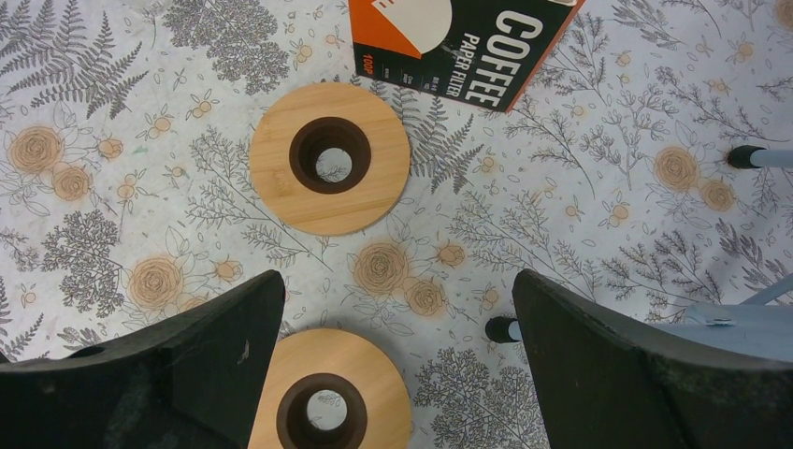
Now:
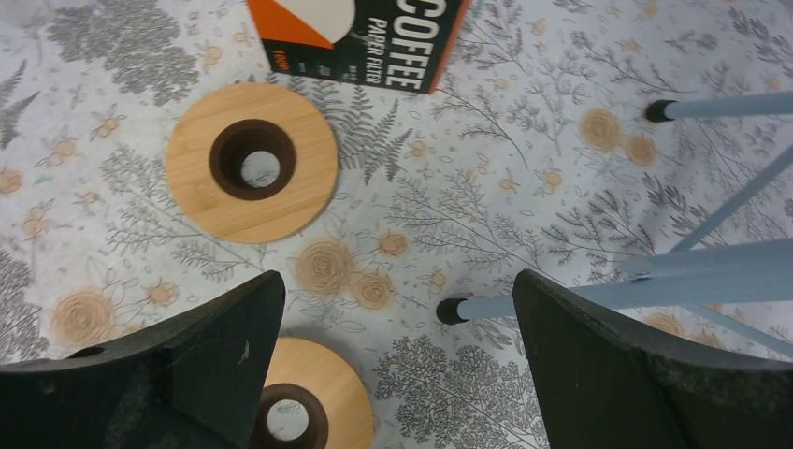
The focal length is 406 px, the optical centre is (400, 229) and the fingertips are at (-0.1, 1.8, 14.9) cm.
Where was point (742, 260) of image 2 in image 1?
out of view
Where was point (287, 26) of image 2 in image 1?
[382, 33]
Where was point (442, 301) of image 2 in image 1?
[492, 318]
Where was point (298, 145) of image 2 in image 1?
[374, 147]
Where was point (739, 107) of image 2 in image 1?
out of view
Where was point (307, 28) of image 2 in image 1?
[400, 37]
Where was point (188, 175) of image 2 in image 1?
[268, 162]
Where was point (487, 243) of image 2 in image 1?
[545, 267]
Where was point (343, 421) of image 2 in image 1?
[382, 420]
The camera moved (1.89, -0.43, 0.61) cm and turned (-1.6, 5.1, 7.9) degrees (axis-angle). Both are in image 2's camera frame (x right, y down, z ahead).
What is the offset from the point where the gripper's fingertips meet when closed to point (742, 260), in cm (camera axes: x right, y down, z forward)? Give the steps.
Same point in image 1: out of view, so can't triangulate
Depth ≈ 21.5 cm
Right of the camera ≈ 18.4 cm
Down from the camera ≈ 1.7 cm
From the fingertips = (right, down, depth) - fingertips = (18.4, 1.7, 21.5) - (-0.1, 1.8, 14.9) = (18.5, -0.1, 6.6) cm
Between the fingers? no
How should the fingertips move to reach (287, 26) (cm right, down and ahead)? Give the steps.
Same point in image 1: (382, 33)
Lens distortion: small
Corrected for the turn = (382, 33) rotated by (1.6, -5.1, -7.9) degrees = (317, 24)
Shift in x = 317 - 287 = 30 px
Pixels from centre = 317 - 400 = -83 px
Depth = (focal length * move right - pixels from centre * move ahead) / shift = (406 * 1.89 - (-83) * 0.61) / 30 = (767.34 - (-50.63)) / 30 = 817.97 / 30 = 27.3 cm
Right of the camera = (x - centre x) * depth / focal length = (287 - 400) * 27.3 / 406 = -7.6 cm
Down from the camera = (y - centre y) * depth / focal length = (26 - 229) * 27.3 / 406 = -13.7 cm
From the fingertips = (right, down, depth) - fingertips = (-7.6, -13.7, 27.3) - (-0.1, 1.8, 14.9) = (-7.5, -15.5, 12.4) cm
Between the fingers? no
